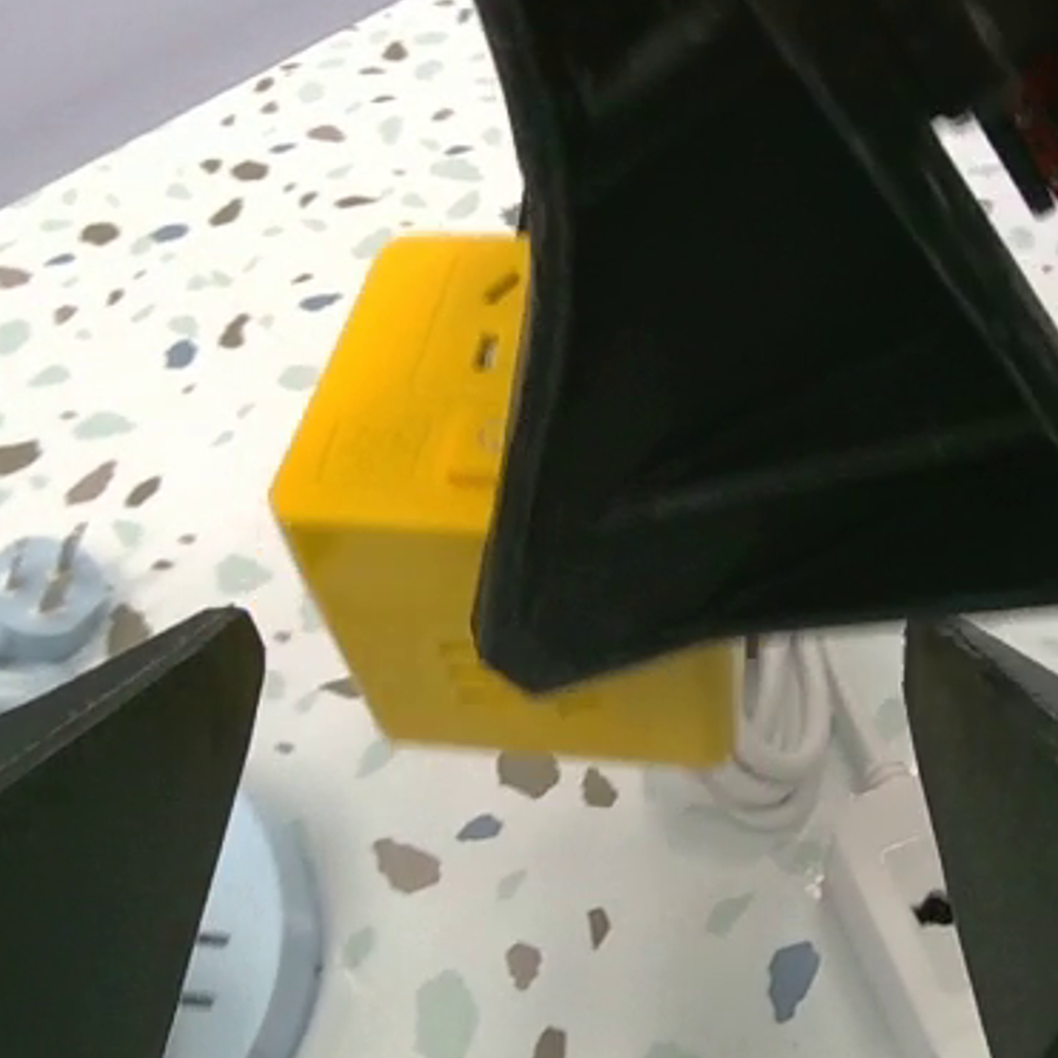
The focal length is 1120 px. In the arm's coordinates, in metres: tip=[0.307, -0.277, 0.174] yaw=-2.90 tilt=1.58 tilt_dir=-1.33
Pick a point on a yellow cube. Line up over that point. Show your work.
Yellow cube: at (383, 491)
Spot straight below the gripper: (669, 1005)
Gap right in the image ≈ -0.022 m
Gap up in the image ≈ 0.007 m
Image right, in the arm's axes = (cos(yaw), sin(yaw)) = (cos(-2.90), sin(-2.90)) = (-0.971, -0.239)
Image up, in the arm's axes = (-sin(yaw), cos(yaw)) = (0.239, -0.971)
Move = gap right * image right + gap up * image up = -0.022 * (-0.971, -0.239) + 0.007 * (0.239, -0.971) = (0.023, -0.002) m
New position = tip + move = (0.307, -0.277) + (0.023, -0.002) = (0.330, -0.279) m
Distance to move = sqrt(0.023^2 + (-0.002)^2) = 0.023 m
Lined up already (within 0.02 m)? 0.023 >= 0.02, so no
